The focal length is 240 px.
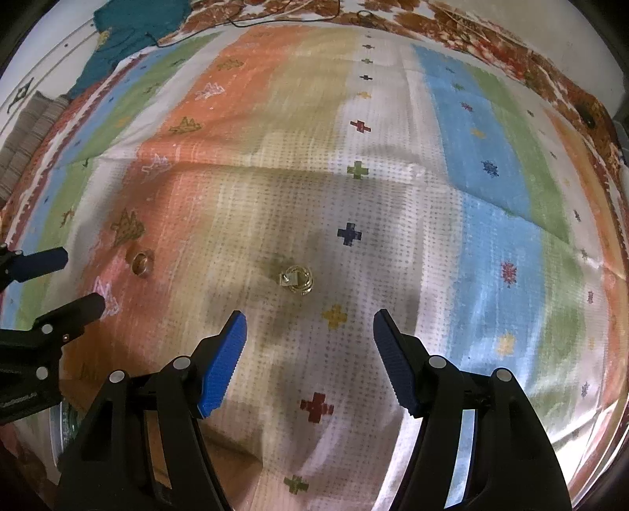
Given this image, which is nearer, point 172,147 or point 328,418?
point 328,418

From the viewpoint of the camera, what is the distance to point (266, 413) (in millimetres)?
126

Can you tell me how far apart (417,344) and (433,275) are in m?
0.080

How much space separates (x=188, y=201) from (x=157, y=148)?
9.5 cm

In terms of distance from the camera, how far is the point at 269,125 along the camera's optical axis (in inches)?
7.94

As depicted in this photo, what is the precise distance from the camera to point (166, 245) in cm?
16.5

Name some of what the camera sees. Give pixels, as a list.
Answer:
- clear setting (297, 280)

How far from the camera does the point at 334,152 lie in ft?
0.611

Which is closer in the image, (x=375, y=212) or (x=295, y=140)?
(x=375, y=212)

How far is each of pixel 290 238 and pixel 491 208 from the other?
0.171 metres

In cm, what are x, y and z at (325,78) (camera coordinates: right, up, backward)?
(1.4, 21.3, -23.2)

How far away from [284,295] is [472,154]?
0.228 meters

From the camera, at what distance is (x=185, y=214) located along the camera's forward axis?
0.569ft

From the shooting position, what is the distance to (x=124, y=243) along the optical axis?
164mm

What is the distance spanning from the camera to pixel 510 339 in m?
0.136

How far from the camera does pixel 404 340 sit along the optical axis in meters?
0.091

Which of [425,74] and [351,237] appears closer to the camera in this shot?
[351,237]

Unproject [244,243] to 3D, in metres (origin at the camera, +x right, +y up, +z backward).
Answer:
(-0.048, 0.009, -0.165)
